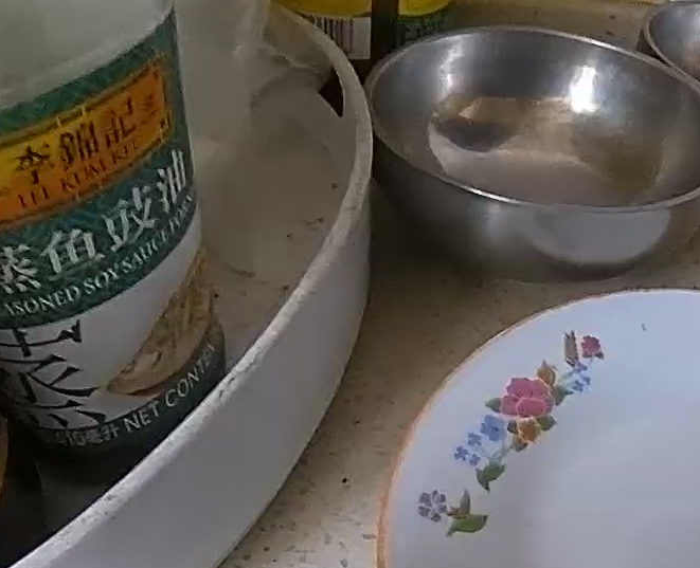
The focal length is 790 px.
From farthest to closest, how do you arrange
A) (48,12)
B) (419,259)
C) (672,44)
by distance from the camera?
(672,44), (419,259), (48,12)

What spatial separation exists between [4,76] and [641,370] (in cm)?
17.6

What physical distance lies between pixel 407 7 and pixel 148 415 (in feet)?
0.583

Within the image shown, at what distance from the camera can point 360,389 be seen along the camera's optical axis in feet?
0.726

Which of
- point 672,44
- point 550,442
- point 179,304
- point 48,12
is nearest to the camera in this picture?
point 48,12

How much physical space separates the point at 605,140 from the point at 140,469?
0.200m

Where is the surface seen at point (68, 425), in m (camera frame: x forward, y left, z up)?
(0.168, 0.064, -0.028)

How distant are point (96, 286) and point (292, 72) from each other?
13.4 centimetres

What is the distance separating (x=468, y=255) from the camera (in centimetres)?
23.1

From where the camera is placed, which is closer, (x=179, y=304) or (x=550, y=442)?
(x=179, y=304)

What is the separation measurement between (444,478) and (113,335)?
3.20 inches

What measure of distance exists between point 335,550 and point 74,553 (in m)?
0.074

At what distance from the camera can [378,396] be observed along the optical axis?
219 mm

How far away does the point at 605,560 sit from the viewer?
6.85 inches

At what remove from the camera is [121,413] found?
17.1 centimetres

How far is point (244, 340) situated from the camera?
218 mm

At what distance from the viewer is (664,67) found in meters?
0.267

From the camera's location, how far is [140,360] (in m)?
0.166

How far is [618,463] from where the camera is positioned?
19.3 cm

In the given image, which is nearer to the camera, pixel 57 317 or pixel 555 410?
pixel 57 317

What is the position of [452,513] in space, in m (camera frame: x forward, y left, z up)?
(0.171, -0.023, -0.052)

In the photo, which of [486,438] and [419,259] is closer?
[486,438]

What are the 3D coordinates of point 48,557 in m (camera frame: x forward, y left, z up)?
(0.130, 0.057, -0.046)
